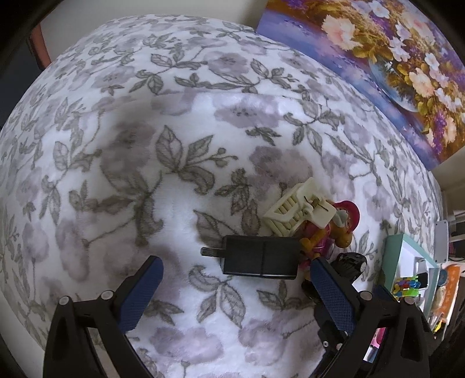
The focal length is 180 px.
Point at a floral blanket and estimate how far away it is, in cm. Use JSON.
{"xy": [174, 163], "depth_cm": 15.2}
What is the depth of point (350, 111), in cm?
22.2
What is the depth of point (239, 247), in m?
0.111
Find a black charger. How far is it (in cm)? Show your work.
Pixel: (261, 257)
Edges: (250, 276), (251, 235)
Size in pixels = √((251 − 250)² + (276 − 235)²) = 41 px
Physical size ≈ 2.7 cm
Distance from the camera = focal length × physical size ÷ size in pixels = 180 × 2.7 ÷ 41 = 11.9 cm
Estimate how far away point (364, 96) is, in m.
0.254
